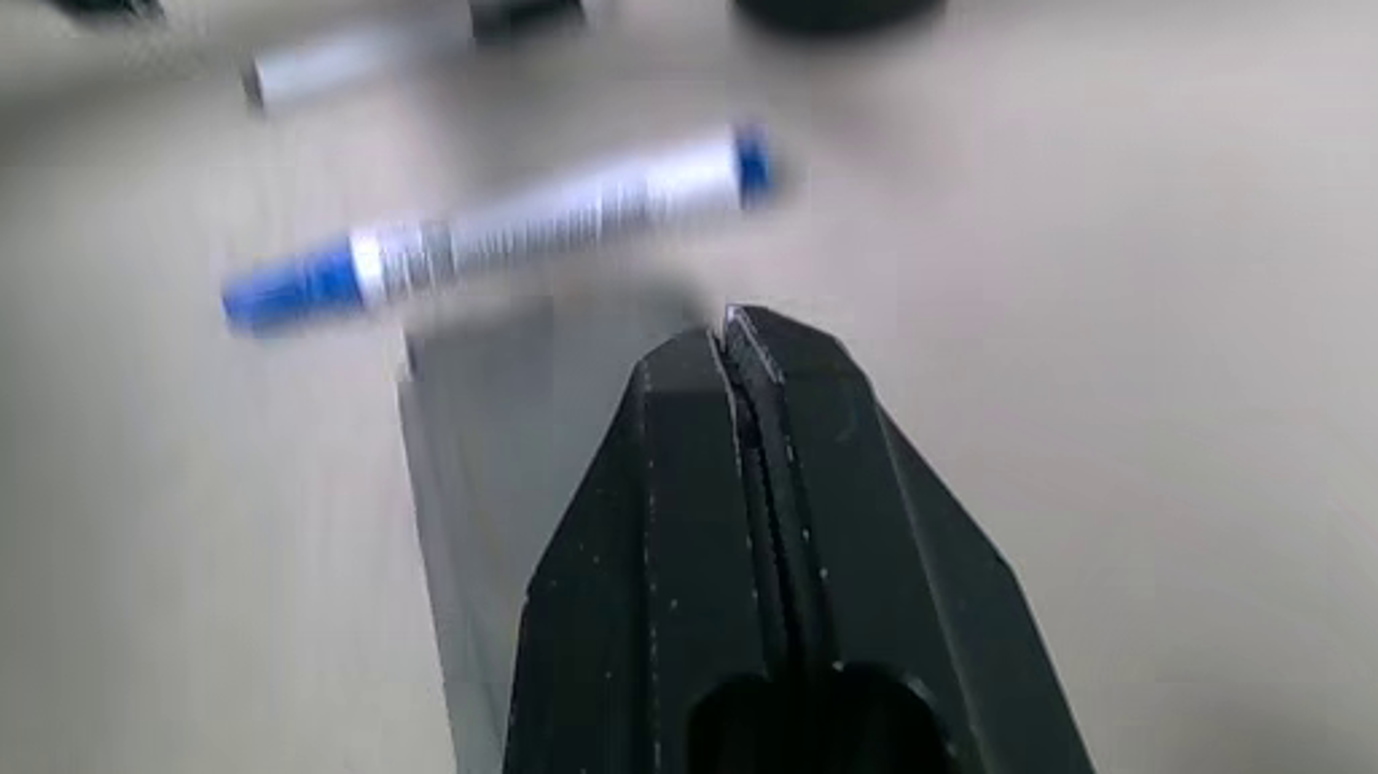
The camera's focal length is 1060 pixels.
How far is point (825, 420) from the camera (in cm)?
7.2
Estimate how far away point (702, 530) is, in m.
0.065
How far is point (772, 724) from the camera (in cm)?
6.0
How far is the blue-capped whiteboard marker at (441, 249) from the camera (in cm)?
23.1
